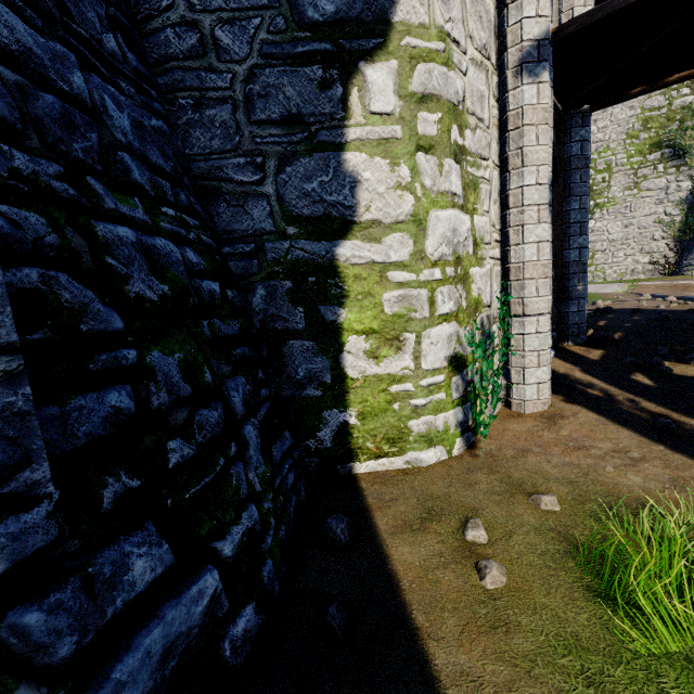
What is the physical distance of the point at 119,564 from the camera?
155 centimetres

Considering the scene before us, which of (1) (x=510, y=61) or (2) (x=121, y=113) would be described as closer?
(2) (x=121, y=113)

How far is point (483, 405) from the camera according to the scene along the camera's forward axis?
159 inches

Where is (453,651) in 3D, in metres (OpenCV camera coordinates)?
(0.63, 1.80, 2.05)

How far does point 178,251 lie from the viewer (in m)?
2.69

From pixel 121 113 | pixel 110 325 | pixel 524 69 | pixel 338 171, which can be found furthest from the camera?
pixel 524 69

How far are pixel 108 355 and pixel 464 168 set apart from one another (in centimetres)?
411

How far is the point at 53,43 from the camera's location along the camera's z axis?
7.34 ft

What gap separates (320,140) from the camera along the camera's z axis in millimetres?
3547

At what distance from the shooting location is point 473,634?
2.13m

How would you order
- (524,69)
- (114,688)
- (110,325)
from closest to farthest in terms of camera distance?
(114,688), (110,325), (524,69)

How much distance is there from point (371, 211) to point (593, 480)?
3.62 metres

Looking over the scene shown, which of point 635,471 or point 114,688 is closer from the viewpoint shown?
point 114,688

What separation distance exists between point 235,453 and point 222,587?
81 centimetres

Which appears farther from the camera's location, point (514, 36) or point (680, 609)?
point (514, 36)

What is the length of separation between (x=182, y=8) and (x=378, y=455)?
4994 millimetres

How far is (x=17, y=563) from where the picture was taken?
124 centimetres

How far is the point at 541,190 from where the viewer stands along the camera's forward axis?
4.61 metres

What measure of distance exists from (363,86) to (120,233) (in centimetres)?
283

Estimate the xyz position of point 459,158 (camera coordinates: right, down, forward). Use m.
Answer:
(1.29, -2.16, 3.99)

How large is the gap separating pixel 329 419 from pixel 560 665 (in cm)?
268

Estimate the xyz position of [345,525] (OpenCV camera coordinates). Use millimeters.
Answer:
(-14, 1560, 3035)

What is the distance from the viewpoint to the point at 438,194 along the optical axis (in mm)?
3811
